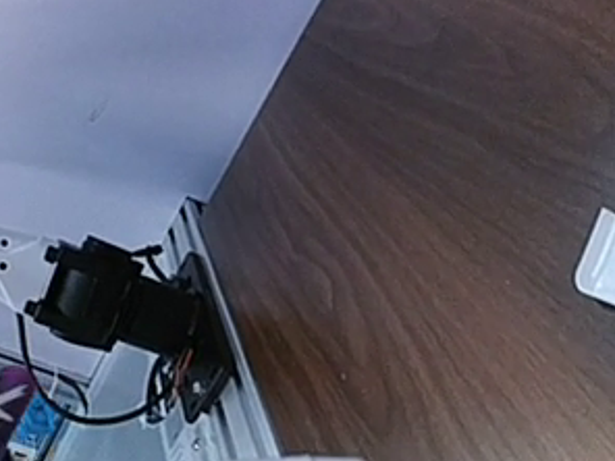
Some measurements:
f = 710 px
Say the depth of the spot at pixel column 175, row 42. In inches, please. around 28.5 inches
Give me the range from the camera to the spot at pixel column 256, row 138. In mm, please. around 699 millimeters
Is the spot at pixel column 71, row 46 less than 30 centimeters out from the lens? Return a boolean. false
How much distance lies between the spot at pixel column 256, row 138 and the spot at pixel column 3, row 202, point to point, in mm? around 302 millimeters
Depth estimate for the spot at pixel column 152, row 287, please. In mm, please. around 594 millimeters
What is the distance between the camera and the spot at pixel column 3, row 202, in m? around 0.745 meters
